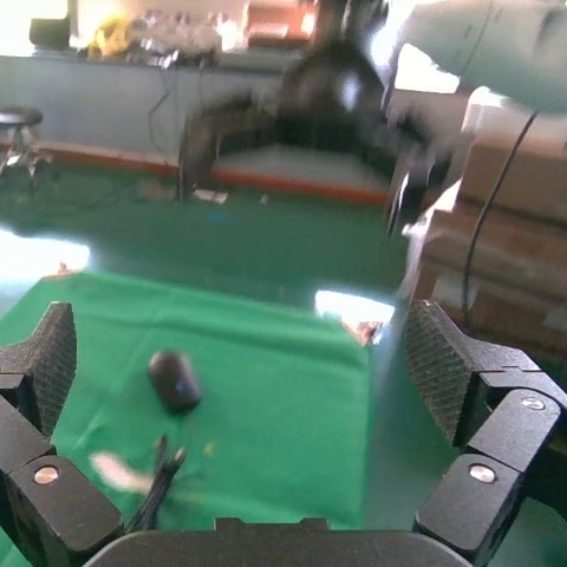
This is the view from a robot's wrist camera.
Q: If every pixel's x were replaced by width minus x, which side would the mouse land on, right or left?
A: Right
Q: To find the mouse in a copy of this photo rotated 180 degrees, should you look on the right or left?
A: Right
